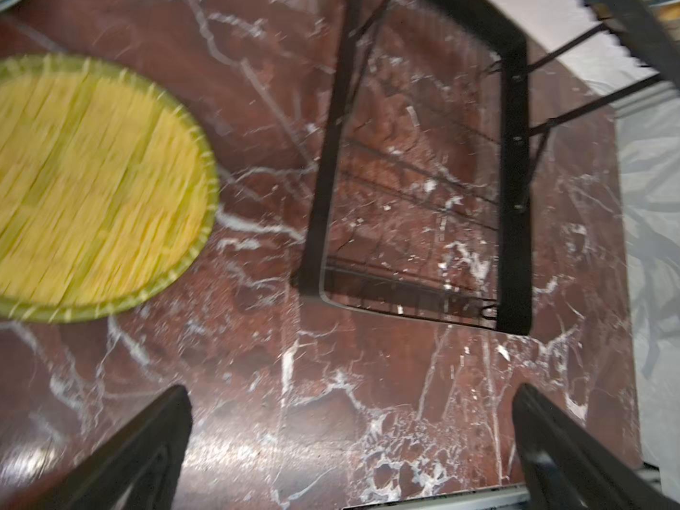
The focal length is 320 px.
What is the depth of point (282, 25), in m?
0.357
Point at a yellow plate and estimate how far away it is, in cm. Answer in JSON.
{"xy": [55, 187], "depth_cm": 23.5}
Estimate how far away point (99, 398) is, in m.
0.235
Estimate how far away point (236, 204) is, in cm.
30.4
